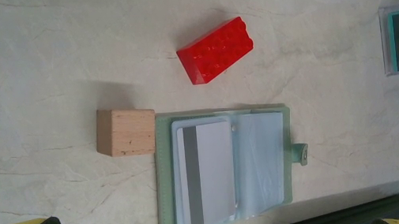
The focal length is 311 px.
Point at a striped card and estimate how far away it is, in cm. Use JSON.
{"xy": [205, 177], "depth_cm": 26.1}
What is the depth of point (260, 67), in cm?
31.3
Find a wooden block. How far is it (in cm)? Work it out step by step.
Location: (126, 133)
Opposite edges: (96, 133), (154, 133)
Apparent size = 154 - 96 = 58 px
Physical size: about 3.9 cm
Distance from the camera = focal length * physical size / apparent size = 311 * 3.9 / 58 = 20.9 cm
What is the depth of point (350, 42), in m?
0.419
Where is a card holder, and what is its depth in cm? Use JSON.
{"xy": [265, 157], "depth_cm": 30.3}
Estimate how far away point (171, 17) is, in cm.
24.9
